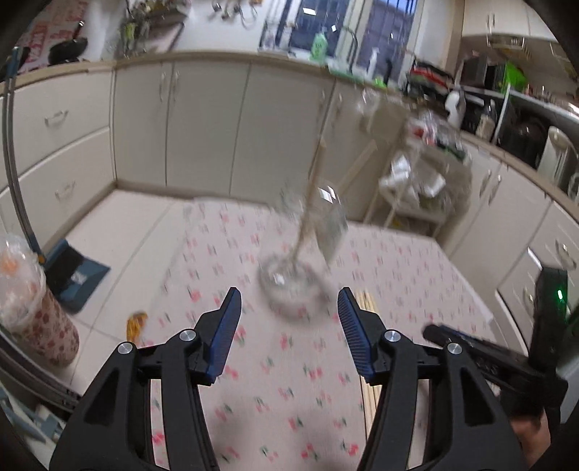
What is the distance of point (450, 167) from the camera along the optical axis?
0.785m

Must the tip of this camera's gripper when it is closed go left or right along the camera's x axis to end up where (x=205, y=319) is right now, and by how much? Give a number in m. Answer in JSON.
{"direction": "left", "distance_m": 0.036}

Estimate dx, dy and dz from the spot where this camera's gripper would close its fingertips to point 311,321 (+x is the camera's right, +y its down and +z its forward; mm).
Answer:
(28, 63, 111)

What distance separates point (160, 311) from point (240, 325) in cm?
8.7

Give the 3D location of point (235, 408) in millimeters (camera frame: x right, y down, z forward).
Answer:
(-45, 146, 143)

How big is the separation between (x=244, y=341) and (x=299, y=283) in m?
0.111

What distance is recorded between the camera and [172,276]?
0.239 m

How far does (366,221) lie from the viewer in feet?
3.290

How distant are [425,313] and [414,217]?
86.7 centimetres

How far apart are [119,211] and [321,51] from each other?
163.0cm

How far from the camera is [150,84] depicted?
30.05 inches

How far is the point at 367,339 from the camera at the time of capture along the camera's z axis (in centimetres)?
7.8

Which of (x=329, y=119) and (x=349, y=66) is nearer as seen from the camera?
(x=329, y=119)

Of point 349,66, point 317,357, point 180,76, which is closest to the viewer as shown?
point 317,357

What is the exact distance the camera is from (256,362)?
0.612 ft

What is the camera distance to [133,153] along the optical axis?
0.983m

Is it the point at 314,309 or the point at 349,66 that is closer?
the point at 314,309

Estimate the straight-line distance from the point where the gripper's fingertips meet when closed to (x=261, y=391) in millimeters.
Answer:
111

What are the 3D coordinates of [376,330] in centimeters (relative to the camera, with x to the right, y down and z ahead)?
(3.8, 4.0, 8.3)

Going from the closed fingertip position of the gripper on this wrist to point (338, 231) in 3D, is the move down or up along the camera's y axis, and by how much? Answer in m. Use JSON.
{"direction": "up", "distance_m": 0.040}

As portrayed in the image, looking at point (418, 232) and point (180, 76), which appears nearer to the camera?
point (180, 76)

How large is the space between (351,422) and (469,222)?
113.9cm

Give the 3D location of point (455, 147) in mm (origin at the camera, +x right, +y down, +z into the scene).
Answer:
(773, -408, 750)

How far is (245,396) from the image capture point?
15.5cm

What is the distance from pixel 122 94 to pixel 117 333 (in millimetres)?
1148

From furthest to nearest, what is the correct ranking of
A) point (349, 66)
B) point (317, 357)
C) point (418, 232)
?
point (349, 66)
point (418, 232)
point (317, 357)

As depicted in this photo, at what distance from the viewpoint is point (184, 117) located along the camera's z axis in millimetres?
899
